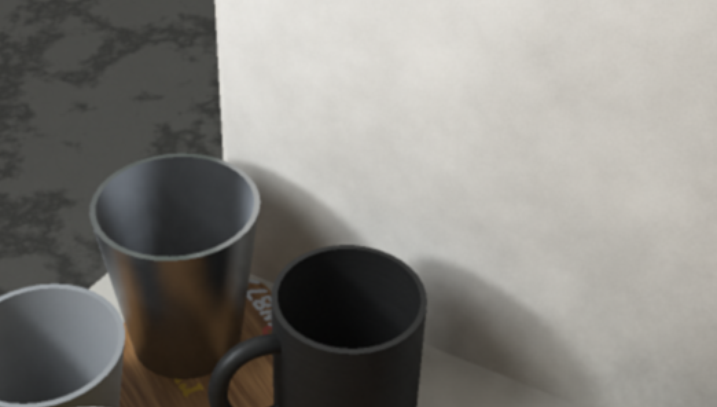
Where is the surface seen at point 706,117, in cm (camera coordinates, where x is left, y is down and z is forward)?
(-14.8, -3.7, 46.9)

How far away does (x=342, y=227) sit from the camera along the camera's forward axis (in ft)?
2.007

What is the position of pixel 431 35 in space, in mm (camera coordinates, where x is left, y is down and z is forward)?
(-35, -80, 511)

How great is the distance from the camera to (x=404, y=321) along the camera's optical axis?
0.567 m

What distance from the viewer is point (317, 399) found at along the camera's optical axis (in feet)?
1.721

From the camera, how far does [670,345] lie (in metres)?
0.548

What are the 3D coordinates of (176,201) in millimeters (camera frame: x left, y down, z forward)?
(104, -1, 611)

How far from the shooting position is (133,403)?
0.589 metres

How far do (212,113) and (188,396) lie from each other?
170.9cm

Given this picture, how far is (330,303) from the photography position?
0.580 metres

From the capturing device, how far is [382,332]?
58.7 cm

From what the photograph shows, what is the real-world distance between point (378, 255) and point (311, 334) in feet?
0.218

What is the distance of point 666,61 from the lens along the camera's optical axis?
0.463 meters

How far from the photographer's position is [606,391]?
0.586m

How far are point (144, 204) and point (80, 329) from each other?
0.085m
